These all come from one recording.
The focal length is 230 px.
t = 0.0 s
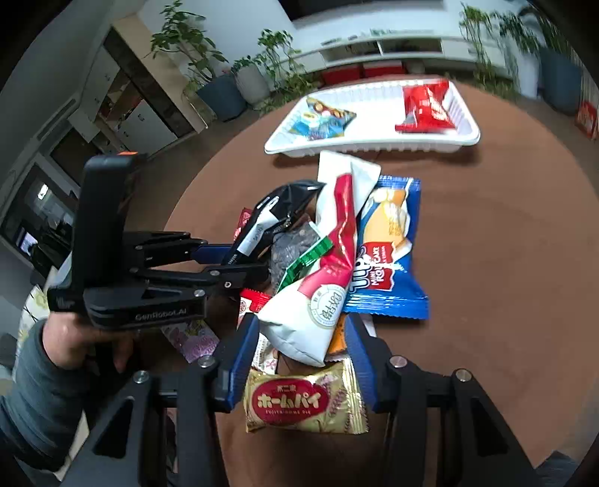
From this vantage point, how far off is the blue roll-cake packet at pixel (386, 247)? 15.0 centimeters.
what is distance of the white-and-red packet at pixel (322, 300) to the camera 13.9 centimeters.
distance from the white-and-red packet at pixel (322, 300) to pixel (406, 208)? 10.2 centimeters.
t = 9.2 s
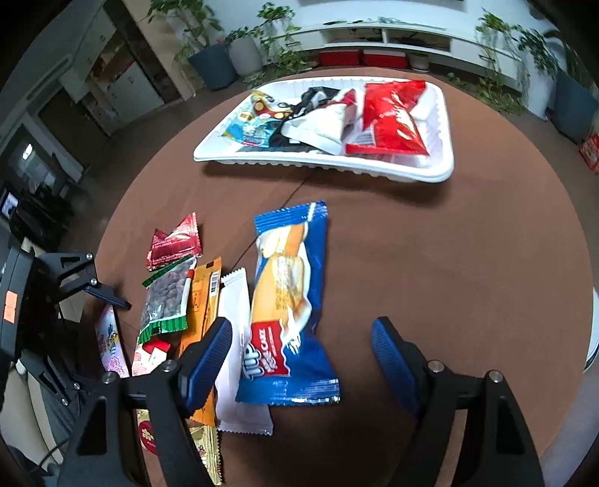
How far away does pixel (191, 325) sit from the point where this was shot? 15.6 centimeters.
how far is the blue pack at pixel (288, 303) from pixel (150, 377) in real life 8.4 centimeters.
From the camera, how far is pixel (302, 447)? 11.3 centimeters.
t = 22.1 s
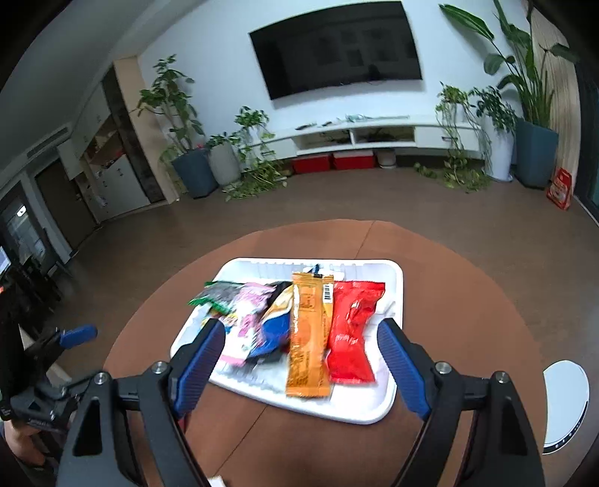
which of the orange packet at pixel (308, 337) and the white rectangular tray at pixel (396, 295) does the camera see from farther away The white rectangular tray.
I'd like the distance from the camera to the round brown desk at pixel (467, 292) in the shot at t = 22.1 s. 24.9 centimeters.
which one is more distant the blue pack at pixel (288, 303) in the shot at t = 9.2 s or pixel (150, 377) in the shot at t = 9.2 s The blue pack at pixel (288, 303) in the shot at t = 9.2 s.
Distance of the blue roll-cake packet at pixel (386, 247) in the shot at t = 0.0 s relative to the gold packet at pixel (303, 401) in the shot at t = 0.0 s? 11.8 centimeters.
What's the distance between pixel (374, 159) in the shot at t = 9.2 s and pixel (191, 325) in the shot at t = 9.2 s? 21.5 centimeters.
